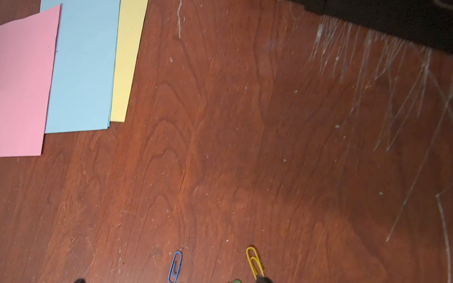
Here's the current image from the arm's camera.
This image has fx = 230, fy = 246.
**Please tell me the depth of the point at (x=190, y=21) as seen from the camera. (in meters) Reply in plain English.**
0.261 m from the camera.

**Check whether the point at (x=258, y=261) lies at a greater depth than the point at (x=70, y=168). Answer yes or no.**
No

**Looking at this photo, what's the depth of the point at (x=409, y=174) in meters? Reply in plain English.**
It's roughly 0.203 m from the lens.

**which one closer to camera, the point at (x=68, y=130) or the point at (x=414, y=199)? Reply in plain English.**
The point at (x=414, y=199), by the look of it.

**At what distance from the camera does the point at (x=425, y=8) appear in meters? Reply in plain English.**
I'd estimate 0.188 m.

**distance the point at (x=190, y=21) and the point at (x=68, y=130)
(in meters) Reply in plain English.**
roughly 0.186 m

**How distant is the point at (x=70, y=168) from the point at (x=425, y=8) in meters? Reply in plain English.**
Close to 0.329 m.

